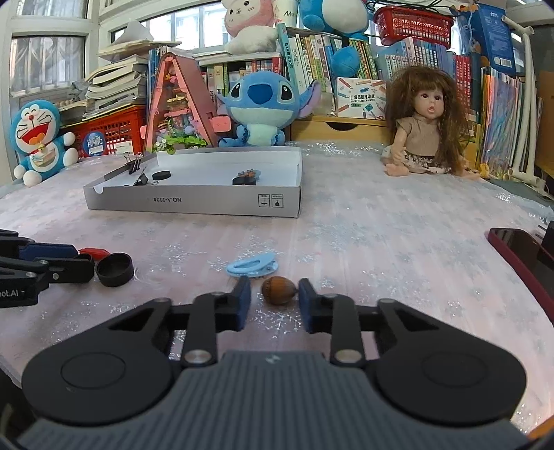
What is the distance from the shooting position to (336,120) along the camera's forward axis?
1.803 ft

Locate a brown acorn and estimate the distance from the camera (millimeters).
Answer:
(279, 290), 164 millimeters

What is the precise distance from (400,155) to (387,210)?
0.176 m

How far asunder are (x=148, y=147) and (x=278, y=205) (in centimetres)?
40.5

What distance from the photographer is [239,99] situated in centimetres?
46.0

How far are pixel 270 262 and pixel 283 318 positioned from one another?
0.164ft

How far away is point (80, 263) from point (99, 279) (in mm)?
21

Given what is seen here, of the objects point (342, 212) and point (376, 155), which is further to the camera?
point (376, 155)

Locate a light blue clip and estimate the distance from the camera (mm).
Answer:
(252, 264), 195 mm

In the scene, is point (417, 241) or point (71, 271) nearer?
point (71, 271)

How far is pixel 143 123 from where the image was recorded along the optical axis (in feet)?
1.946

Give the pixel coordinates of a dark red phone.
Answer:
(519, 256)

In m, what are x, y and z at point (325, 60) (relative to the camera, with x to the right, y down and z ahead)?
(0.129, -0.401, 0.547)

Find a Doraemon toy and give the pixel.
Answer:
[38, 138]

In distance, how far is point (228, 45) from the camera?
1.870 ft

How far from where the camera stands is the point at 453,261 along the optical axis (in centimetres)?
19.7

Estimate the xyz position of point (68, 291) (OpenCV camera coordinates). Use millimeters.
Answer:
(-176, 61, 162)

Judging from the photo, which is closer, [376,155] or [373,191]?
[373,191]

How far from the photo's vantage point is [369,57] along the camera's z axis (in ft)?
1.724

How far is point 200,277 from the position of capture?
0.193 meters

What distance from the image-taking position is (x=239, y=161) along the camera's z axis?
0.483m
